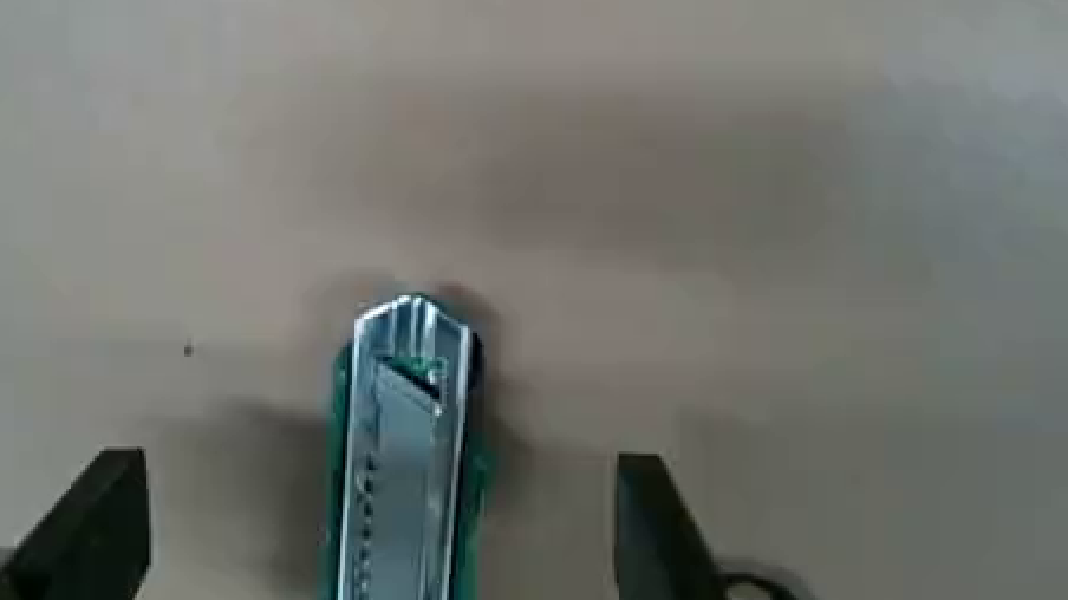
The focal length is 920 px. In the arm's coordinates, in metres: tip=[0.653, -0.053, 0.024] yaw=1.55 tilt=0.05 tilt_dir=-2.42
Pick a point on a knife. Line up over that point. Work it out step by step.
Knife: at (412, 511)
Where the gripper would land: (390, 458)
Error right in the image ≈ 0.003 m
Error up in the image ≈ -0.009 m
Image right, in the arm's axes = (cos(yaw), sin(yaw)) = (cos(1.55), sin(1.55)) = (0.021, 1.000)
Image up, in the arm's axes = (-sin(yaw), cos(yaw)) = (-1.000, 0.021)
Move = error right * image right + error up * image up = 0.003 * (0.021, 1.000) + (-0.009) * (-1.000, 0.021) = (0.009, 0.003) m
Goal = tip + move = (0.653, -0.053) + (0.009, 0.003) = (0.662, -0.050) m
Distance to move = sqrt(0.009^2 + 0.003^2) = 0.009 m
Lined up before the move (within 0.02 m)? 0.009 < 0.02, so yes
